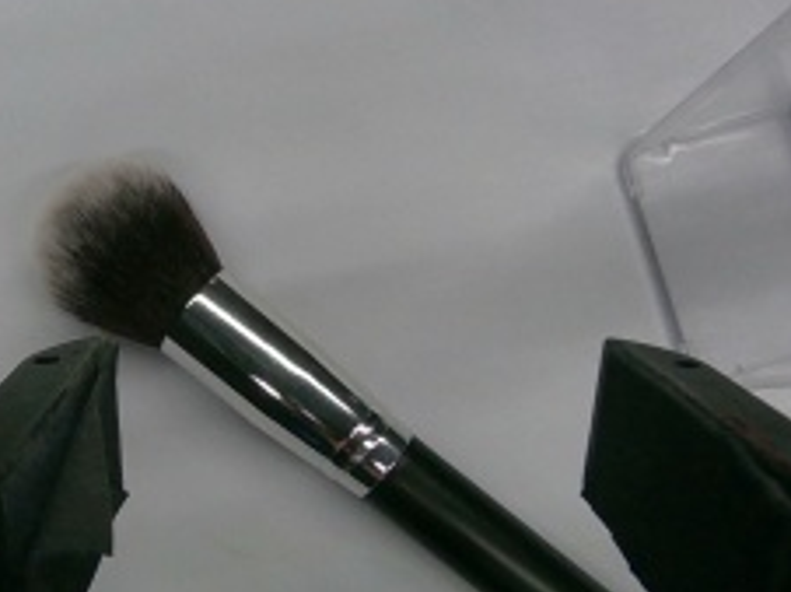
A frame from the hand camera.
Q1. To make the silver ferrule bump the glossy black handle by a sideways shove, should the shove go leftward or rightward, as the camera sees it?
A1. Rightward.

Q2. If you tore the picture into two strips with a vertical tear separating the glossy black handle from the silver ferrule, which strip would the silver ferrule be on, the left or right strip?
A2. Left.

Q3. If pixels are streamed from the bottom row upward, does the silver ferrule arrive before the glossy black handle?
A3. No.

